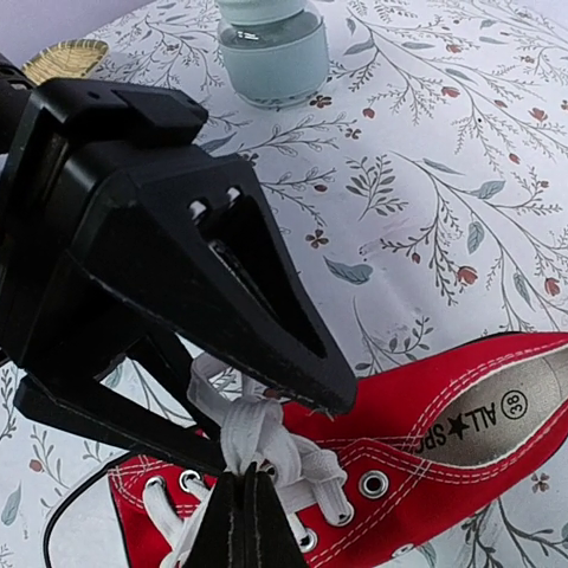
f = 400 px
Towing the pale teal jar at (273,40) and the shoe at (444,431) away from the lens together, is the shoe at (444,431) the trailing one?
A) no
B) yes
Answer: B)
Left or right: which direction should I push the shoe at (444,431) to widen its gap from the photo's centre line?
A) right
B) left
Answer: A)
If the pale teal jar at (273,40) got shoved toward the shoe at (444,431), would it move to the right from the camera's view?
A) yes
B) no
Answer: A)
